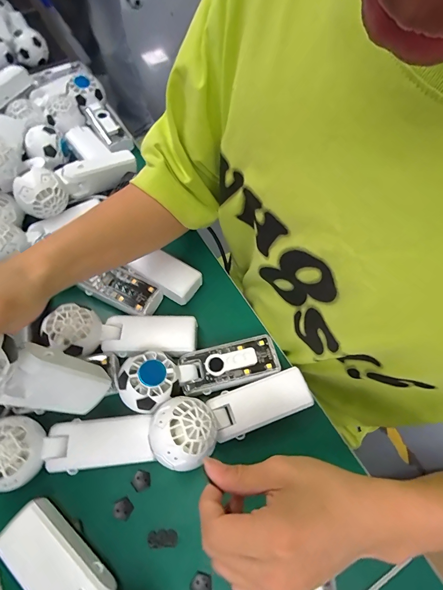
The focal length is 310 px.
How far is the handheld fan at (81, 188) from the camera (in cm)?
44.5
